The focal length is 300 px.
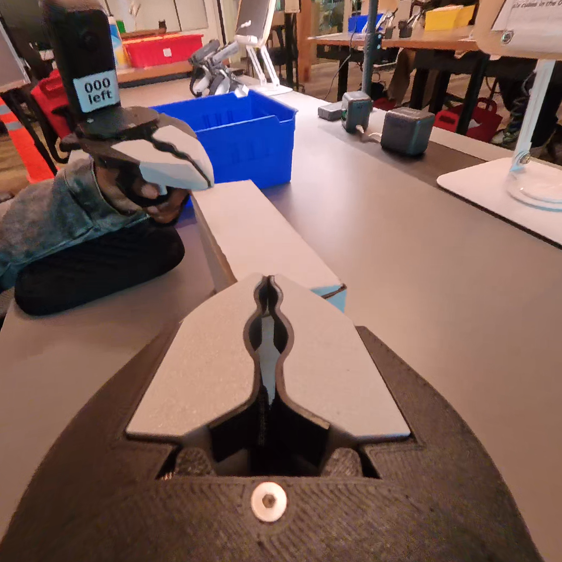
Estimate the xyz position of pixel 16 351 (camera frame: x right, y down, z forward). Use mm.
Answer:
(-247, 67, 262)

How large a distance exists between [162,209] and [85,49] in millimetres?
136

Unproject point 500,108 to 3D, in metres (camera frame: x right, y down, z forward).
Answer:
(1.780, -1.393, 2.606)

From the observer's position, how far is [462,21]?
218.2 cm

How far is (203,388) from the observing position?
0.237 ft

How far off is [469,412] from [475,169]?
41.0 centimetres

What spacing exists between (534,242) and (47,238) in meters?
0.546

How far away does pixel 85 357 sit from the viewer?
254 mm

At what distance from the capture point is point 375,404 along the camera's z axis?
0.232ft

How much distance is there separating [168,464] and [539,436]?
23.8cm

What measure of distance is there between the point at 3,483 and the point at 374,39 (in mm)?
1052

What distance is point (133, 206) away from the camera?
1.127 feet

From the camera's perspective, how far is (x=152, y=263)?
1.083 feet

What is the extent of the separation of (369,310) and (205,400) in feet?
0.764

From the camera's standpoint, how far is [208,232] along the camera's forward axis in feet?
0.665

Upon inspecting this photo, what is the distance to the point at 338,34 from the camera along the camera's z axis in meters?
2.802

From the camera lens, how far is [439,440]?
6.3 centimetres

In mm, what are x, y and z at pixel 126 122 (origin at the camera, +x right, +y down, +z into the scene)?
(-143, -144, 276)
